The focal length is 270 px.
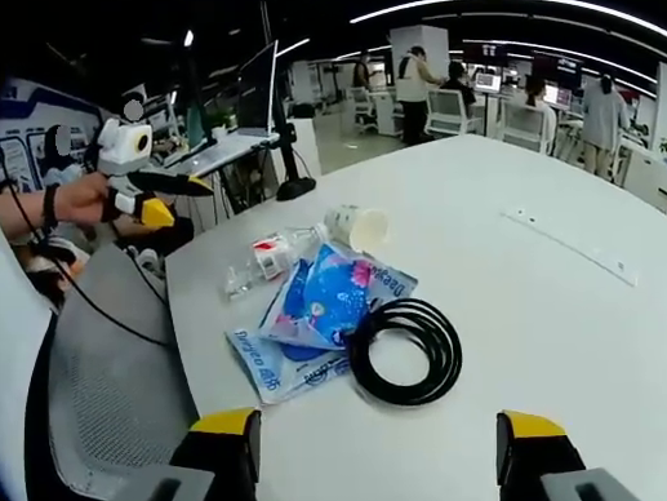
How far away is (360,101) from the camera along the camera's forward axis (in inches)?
165.45

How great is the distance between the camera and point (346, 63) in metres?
4.402

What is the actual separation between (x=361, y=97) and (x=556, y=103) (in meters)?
3.058

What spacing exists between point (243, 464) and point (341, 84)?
5610mm

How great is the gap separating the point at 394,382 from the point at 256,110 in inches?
26.80

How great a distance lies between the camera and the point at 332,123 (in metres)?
4.602

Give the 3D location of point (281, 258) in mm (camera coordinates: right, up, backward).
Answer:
(-72, -11, -377)

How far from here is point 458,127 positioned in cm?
245.8

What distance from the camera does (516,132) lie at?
6.455ft

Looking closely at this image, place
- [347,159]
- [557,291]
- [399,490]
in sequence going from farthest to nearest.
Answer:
1. [347,159]
2. [557,291]
3. [399,490]

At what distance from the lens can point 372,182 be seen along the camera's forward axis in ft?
2.078

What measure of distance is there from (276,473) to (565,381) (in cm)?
30.0

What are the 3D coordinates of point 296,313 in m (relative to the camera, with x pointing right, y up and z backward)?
(-0.043, -0.070, -0.303)

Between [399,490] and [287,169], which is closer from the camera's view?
[399,490]

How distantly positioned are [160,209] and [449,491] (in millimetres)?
397

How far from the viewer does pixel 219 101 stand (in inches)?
165.68

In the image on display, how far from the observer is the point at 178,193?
365 millimetres

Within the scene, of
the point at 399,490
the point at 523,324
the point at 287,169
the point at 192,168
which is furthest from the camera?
the point at 287,169

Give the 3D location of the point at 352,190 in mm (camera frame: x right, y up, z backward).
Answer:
(42, 138, -614)

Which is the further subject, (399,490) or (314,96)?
(314,96)

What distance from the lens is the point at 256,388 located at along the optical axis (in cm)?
25.6

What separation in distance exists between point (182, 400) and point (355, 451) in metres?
0.248

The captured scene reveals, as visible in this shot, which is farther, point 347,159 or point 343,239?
point 347,159
